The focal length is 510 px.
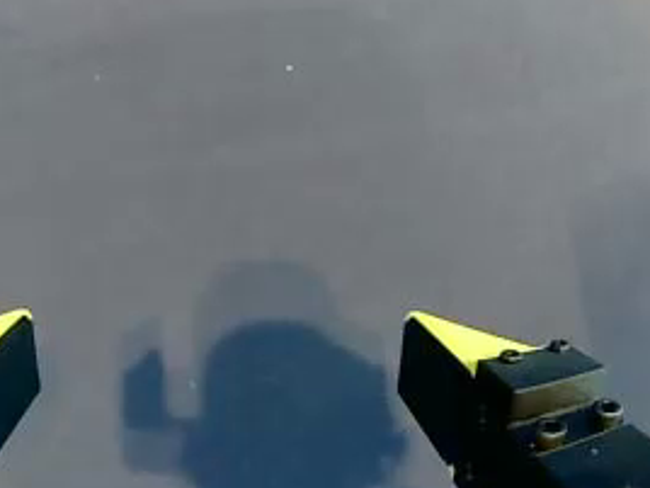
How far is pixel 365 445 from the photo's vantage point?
0.808ft

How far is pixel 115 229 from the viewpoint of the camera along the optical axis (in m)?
0.245

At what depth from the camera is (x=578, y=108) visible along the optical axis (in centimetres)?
28.2

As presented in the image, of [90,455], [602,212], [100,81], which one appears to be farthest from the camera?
[602,212]

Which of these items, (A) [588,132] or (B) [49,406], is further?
(A) [588,132]

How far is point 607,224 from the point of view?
10.79 inches

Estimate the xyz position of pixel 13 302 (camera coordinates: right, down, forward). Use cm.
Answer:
(-16.1, 3.8, 23.4)

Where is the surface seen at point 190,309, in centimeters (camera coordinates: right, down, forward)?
(-6.5, 3.4, 24.5)

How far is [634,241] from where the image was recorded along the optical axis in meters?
0.275

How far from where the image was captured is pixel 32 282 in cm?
23.7

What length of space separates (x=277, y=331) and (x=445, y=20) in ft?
0.655

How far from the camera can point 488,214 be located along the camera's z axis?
0.875 ft

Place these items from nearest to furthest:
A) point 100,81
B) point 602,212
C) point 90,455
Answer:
1. point 90,455
2. point 100,81
3. point 602,212

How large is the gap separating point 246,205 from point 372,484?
0.160 m

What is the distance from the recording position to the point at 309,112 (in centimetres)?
26.4

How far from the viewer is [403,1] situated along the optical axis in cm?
27.8

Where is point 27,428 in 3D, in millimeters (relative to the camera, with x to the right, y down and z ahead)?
(-149, 107, 228)

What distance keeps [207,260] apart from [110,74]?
0.119 m

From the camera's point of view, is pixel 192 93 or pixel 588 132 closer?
pixel 192 93

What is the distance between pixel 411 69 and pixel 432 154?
5.0 cm

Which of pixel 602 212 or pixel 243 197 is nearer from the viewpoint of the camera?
pixel 243 197

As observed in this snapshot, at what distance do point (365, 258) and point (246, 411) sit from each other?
0.095m

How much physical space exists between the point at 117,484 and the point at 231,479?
5.9 cm
